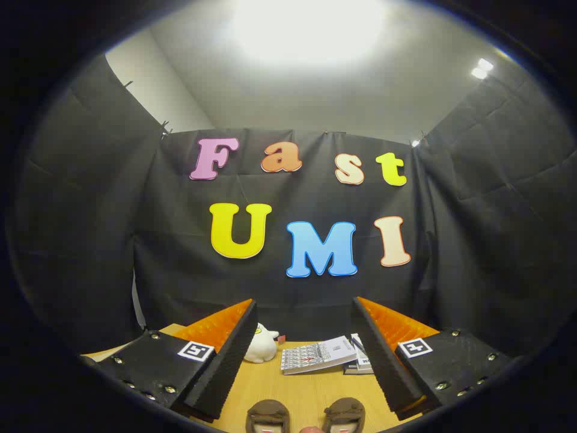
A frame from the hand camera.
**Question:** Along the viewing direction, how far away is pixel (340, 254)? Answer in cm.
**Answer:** 93.3

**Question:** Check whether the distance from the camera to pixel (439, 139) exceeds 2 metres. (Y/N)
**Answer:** N

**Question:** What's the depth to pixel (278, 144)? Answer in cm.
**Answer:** 115.9

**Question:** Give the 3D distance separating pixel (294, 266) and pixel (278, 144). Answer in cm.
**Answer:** 83.1

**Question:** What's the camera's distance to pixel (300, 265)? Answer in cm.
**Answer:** 92.0

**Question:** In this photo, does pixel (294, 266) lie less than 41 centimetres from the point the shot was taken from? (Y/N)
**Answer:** N

